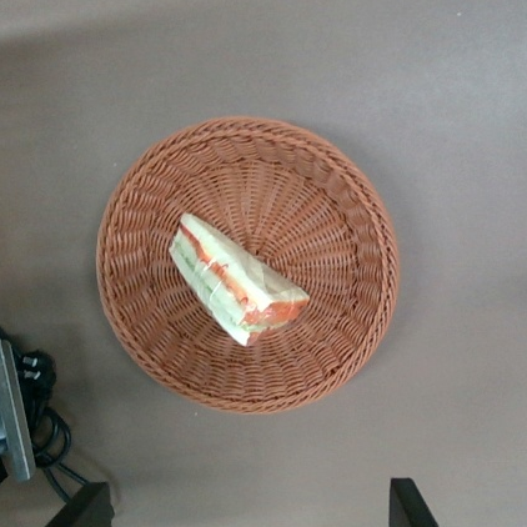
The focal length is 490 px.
The left gripper takes the basket at (342, 200) and the right gripper takes the sandwich, both held across their width. Which gripper is closed further, right arm or left arm?
right arm

If you rescaled a life-size picture of the basket at (342, 200) to the real size of the sandwich, would it get bigger?
no

